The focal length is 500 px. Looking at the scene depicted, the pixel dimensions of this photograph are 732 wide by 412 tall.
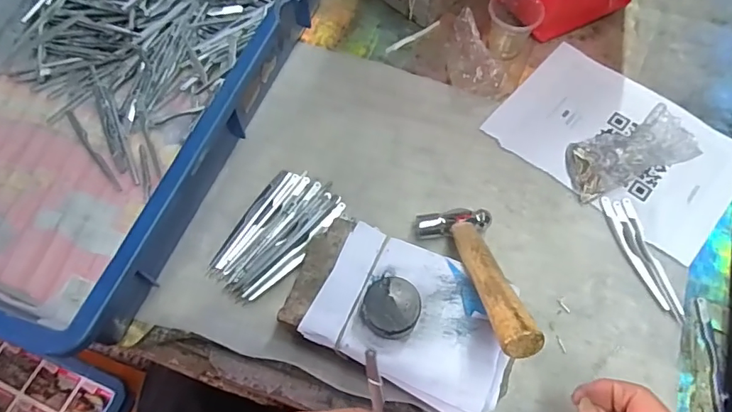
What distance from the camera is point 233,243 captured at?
0.409 meters

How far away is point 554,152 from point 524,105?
0.056 m

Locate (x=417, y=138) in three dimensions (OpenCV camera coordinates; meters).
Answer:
(0.048, -0.062, 0.457)

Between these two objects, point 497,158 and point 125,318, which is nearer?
point 125,318

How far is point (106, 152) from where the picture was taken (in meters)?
0.440

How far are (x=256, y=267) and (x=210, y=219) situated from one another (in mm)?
62

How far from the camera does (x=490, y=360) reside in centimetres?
33.0

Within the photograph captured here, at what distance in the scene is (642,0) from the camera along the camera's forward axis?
53.0cm

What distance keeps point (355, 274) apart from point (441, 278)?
0.204ft

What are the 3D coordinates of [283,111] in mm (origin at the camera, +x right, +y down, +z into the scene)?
(-77, -89, 467)

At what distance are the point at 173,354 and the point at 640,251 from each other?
0.388 meters

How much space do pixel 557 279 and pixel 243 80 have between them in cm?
30.1

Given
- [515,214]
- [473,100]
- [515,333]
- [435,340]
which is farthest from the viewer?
[473,100]

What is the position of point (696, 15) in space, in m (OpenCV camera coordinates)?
(0.355, -0.205, 0.523)

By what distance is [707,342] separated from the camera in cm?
37.8

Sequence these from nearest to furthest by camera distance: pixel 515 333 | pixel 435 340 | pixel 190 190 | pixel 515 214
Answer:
1. pixel 515 333
2. pixel 435 340
3. pixel 190 190
4. pixel 515 214

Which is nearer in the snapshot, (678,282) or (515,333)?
(515,333)

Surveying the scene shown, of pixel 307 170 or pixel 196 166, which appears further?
pixel 307 170

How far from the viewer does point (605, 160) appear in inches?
17.37

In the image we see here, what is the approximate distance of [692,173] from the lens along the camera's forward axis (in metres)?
0.437

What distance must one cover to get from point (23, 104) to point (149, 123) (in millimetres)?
119

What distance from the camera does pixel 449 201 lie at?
0.431m

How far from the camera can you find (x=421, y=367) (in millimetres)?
334
